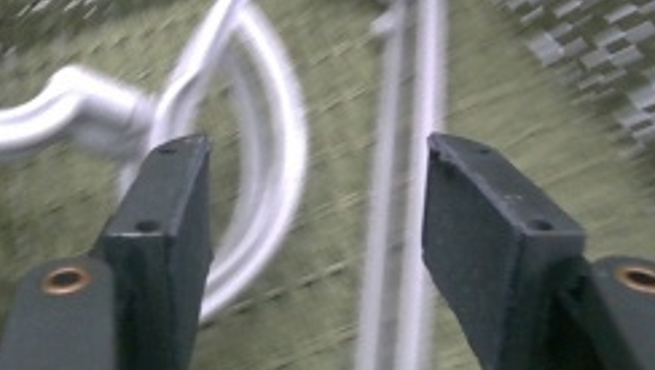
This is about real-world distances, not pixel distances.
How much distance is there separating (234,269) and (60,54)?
0.154 meters

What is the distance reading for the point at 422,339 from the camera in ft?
0.693

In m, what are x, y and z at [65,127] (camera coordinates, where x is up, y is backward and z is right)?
(0.014, -0.141, -0.066)

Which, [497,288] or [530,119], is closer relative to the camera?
[497,288]

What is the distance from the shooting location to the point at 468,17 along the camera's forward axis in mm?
280

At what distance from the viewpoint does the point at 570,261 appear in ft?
0.253

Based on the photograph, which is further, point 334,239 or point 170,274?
point 334,239

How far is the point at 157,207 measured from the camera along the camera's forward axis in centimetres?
7.8

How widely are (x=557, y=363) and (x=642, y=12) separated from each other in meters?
0.181

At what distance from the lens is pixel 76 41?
0.277m

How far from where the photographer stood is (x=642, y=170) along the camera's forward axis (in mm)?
241

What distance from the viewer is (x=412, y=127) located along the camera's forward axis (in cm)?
25.0

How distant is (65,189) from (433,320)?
6.14 inches

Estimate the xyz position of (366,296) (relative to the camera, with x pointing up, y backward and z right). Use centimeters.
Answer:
(-4.0, -22.0, 1.3)

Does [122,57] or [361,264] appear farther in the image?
[122,57]

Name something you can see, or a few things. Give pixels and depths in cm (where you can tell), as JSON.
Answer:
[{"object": "woven floor", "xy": [535, 20], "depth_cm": 27.0}, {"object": "basket hanger", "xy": [229, 71]}]

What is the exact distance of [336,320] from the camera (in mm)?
216

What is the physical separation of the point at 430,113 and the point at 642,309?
19.2 centimetres
